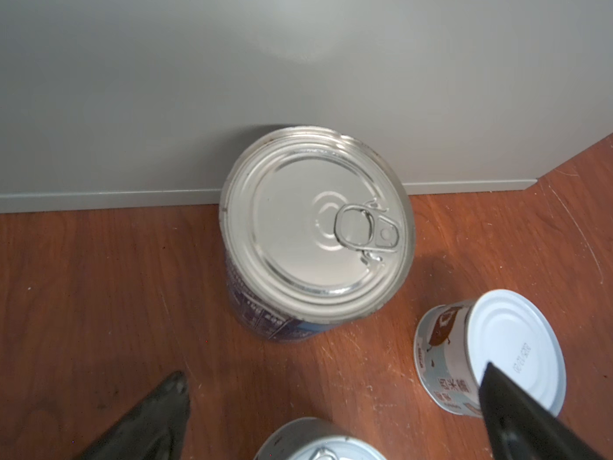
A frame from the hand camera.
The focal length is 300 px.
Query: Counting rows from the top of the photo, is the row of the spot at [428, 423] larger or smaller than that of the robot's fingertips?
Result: Larger.
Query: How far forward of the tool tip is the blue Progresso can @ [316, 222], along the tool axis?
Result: About 5.4 cm.
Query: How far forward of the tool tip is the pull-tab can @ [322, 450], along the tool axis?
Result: About 1.6 cm.
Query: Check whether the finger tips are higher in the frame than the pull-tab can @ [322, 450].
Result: Yes.
